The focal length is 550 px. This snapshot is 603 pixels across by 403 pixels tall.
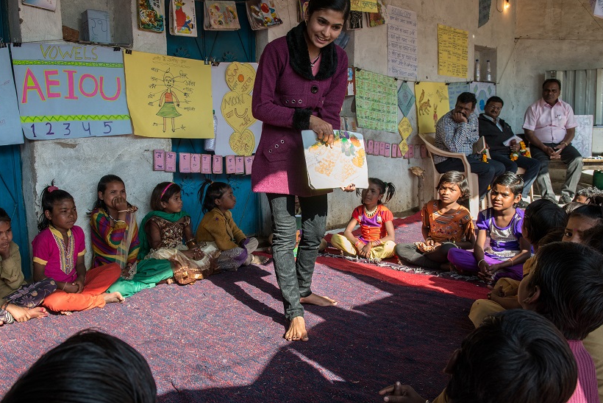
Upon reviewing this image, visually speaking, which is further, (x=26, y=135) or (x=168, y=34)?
(x=168, y=34)

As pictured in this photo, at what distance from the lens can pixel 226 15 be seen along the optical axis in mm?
4815

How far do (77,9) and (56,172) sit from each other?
131 cm

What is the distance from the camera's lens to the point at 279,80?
2.78m

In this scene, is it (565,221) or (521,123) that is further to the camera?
(521,123)

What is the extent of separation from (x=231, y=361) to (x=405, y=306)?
1.30m

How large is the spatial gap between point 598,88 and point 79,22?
8526mm

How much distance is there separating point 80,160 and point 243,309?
1.71 meters

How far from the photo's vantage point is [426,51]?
23.6 ft

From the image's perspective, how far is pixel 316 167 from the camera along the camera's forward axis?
2.70 meters

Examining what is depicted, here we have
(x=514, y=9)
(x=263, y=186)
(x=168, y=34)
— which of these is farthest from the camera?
(x=514, y=9)

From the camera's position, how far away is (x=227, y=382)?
237cm

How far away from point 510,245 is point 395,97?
3.09 m

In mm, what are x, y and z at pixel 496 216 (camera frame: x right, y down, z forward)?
(1437, 110, 4110)

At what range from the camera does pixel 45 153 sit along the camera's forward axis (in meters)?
3.77

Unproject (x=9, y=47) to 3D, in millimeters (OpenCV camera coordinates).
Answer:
(-1948, -1027, 3595)

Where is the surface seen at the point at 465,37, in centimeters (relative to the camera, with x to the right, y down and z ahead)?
(230, -231, 789)

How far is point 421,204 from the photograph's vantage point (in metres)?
7.36

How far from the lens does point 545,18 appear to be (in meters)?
9.69

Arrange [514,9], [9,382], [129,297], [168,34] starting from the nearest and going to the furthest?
[9,382] → [129,297] → [168,34] → [514,9]

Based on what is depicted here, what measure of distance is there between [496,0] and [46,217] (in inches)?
310

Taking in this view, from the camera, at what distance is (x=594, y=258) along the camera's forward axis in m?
1.62

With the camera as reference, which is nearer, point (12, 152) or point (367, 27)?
point (12, 152)
